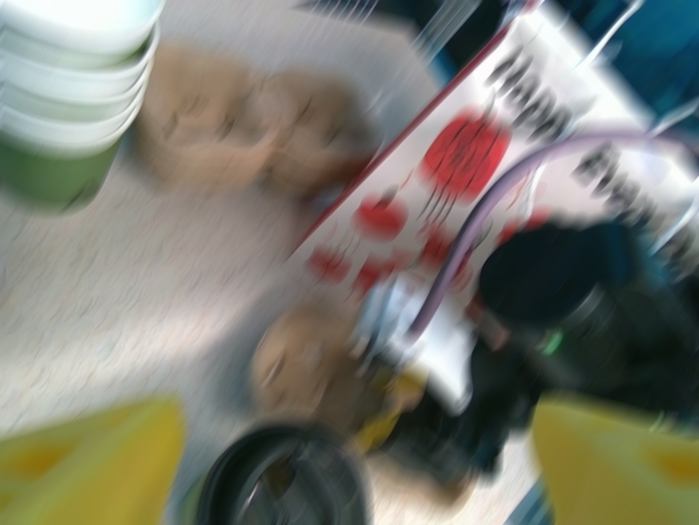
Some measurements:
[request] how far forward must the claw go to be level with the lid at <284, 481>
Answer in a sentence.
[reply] The approach depth from the fingertips to the lid at <284, 481> is about 6.3 cm.
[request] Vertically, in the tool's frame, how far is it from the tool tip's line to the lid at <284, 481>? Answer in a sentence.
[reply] Seen from the wrist camera, the lid at <284, 481> sits off the gripper axis vertically, at 11.0 cm down.
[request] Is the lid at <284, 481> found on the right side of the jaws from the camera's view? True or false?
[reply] false
